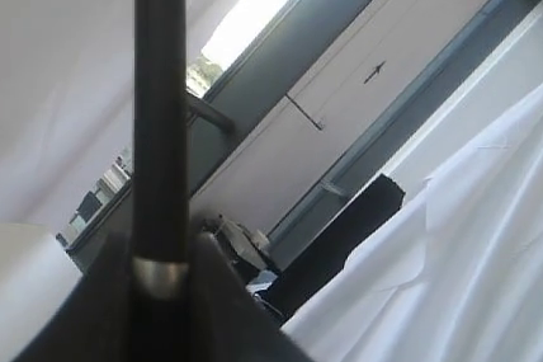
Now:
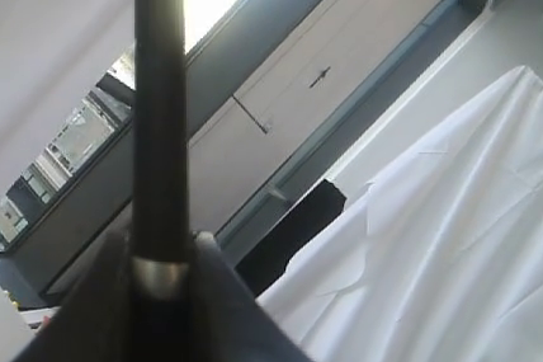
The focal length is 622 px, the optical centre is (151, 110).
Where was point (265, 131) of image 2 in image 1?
[320, 128]
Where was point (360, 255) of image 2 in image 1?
[420, 250]
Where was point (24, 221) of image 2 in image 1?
[84, 224]
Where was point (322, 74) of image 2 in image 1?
[377, 69]
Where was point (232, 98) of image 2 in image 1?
[286, 97]
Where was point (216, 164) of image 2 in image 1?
[271, 162]
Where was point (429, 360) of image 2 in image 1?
[492, 353]
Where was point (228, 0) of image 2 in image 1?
[280, 1]
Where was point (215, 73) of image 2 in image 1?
[268, 73]
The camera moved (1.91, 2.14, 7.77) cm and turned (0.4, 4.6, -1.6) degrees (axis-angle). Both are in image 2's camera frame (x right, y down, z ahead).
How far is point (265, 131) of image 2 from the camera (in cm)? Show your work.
In image 1: (320, 128)
Lens distortion: small
Corrected for the turn = (320, 128) rotated by (-0.4, -4.6, 1.6) degrees = (267, 136)
Shift in y = 136 - 131 = 5 px, too small to triangulate
Depth ≈ 278.6 cm
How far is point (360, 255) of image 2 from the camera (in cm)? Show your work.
In image 1: (420, 250)
Lens distortion: small
Corrected for the turn = (420, 250) rotated by (-0.4, -4.6, 1.6) degrees = (359, 257)
Shift in y = 257 - 255 = 2 px, too small to triangulate
Depth ≈ 195.7 cm
